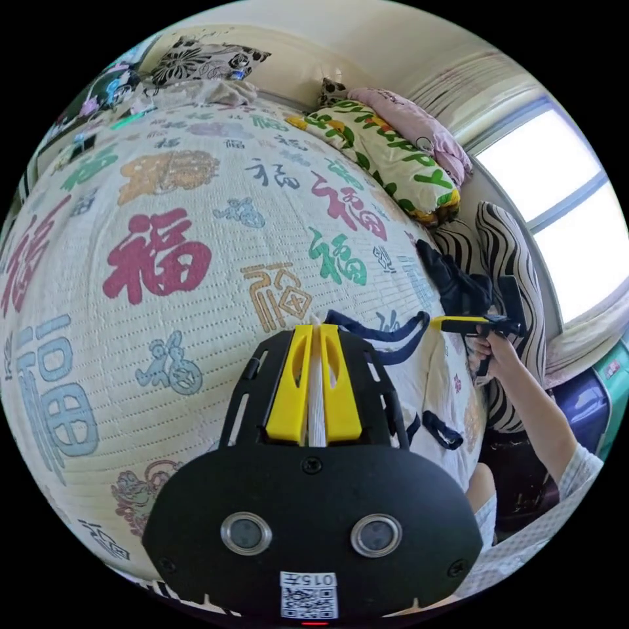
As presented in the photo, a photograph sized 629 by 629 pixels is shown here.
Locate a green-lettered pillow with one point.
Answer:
(387,157)

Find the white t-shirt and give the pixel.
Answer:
[316,405]

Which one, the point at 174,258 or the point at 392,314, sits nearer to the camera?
the point at 174,258

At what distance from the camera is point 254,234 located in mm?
220

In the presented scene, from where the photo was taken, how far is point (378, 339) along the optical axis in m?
0.256

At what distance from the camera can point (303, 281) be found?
0.755 feet

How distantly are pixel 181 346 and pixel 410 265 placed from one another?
496 millimetres

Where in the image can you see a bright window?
(563, 196)

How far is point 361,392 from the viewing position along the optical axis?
7.5 cm

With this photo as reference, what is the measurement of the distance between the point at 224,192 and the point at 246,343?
0.234 m

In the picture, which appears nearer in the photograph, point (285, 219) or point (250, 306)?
point (250, 306)

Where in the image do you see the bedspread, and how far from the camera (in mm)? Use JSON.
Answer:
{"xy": [156, 263], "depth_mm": 145}

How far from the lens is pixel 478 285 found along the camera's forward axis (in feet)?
1.459

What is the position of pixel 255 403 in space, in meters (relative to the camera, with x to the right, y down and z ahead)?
(-0.026, 0.034, 0.070)

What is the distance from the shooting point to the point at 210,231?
7.44 inches

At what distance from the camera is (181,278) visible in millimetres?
156

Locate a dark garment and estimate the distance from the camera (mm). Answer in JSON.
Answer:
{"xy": [452, 278], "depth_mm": 494}

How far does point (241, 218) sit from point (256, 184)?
102 millimetres

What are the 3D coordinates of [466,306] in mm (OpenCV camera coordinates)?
(494, -48, 499)

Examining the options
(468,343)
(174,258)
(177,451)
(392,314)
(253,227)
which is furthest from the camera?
(468,343)

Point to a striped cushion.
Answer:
[508,263]

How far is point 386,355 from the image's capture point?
0.255 m

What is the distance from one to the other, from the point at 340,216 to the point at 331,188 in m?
0.114
